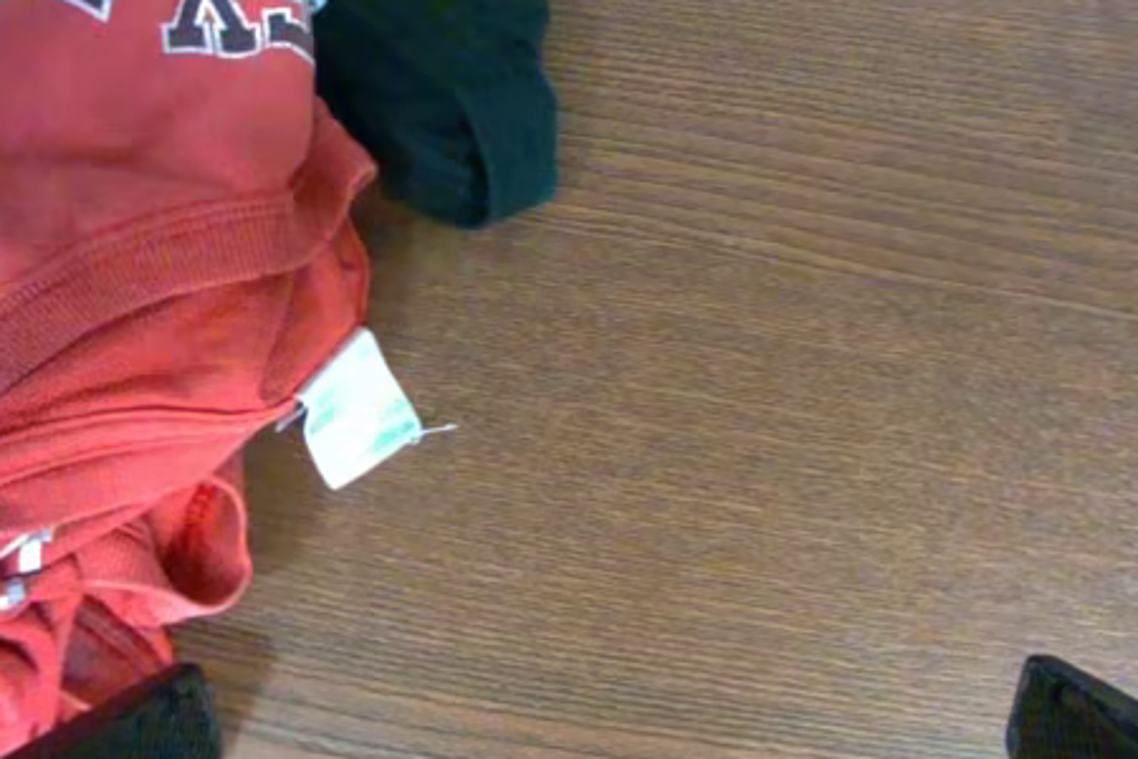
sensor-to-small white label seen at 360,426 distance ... 0.24 m
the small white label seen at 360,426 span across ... 0.03 m
